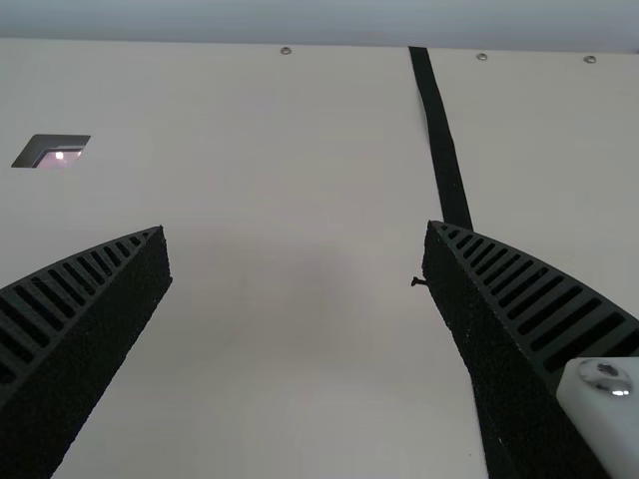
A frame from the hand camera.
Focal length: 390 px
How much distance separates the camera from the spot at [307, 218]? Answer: It's about 34.8 centimeters away.
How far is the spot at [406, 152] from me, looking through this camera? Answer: About 39.9 centimeters from the camera.
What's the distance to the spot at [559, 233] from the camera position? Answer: Around 33.7 centimeters.
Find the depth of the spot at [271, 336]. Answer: 28.2 centimeters, roughly.
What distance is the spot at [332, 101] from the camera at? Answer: I'd estimate 45.1 centimeters.
